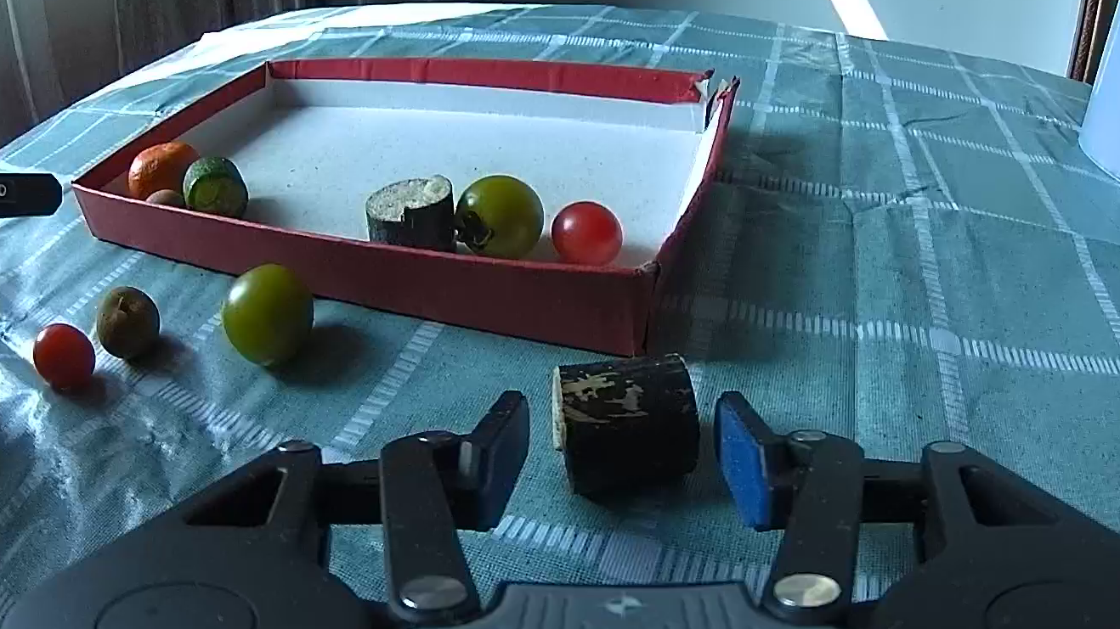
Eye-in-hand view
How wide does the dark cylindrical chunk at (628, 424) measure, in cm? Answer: 3.5 cm
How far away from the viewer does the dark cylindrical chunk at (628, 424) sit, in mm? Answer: 147 mm
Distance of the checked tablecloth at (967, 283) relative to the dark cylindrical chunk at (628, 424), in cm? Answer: 17.1 cm
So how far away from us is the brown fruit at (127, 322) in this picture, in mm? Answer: 183 mm
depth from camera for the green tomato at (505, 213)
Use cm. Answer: 22.9 cm
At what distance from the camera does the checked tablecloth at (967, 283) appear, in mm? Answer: 237 mm
